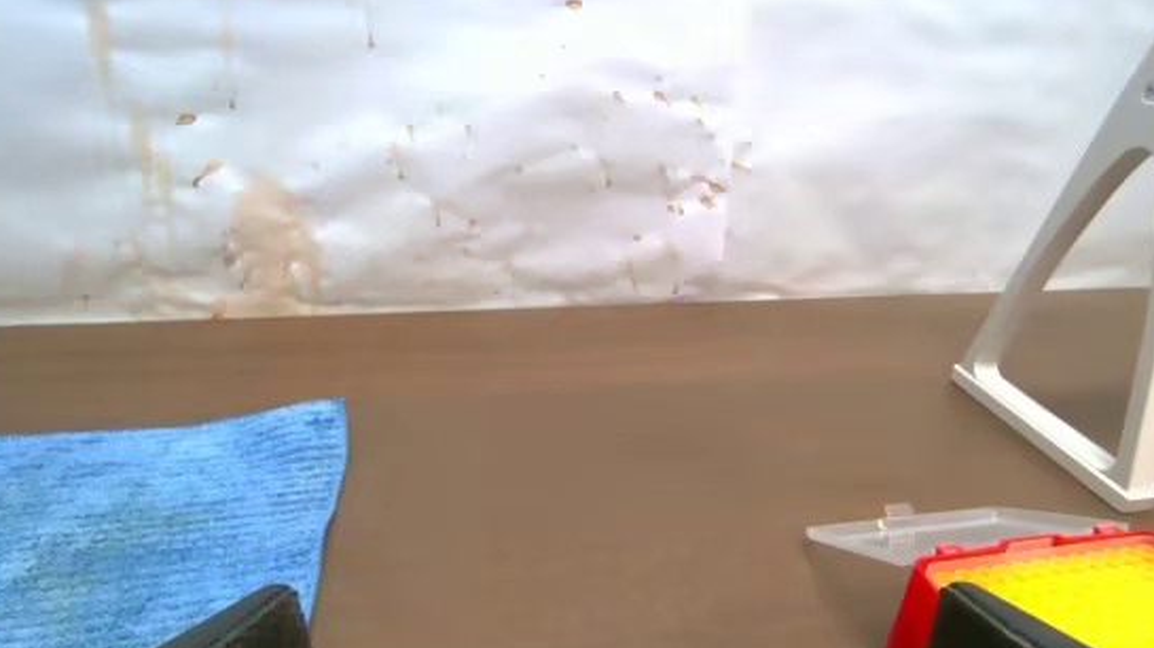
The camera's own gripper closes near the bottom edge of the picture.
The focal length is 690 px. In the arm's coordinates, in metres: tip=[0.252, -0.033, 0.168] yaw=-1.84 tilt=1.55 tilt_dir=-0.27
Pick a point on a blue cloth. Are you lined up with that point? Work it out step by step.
Blue cloth: at (115, 530)
Spot straight below the gripper: below the image
Offset right in the image: about -0.249 m
Offset up in the image: about 0.182 m
Image right, in the arm's axes = (cos(yaw), sin(yaw)) = (cos(-1.84), sin(-1.84)) = (-0.266, -0.964)
Image up, in the arm's axes = (-sin(yaw), cos(yaw)) = (0.964, -0.266)
Move = offset right * image right + offset up * image up = -0.249 * (-0.266, -0.964) + 0.182 * (0.964, -0.266) = (0.242, 0.192) m
Target = tip + move = (0.252, -0.033) + (0.242, 0.192) = (0.494, 0.159) m
Distance to move = sqrt(0.242^2 + 0.192^2) = 0.309 m
Lined up (within 0.02 m)? 0.309 >= 0.02, so no
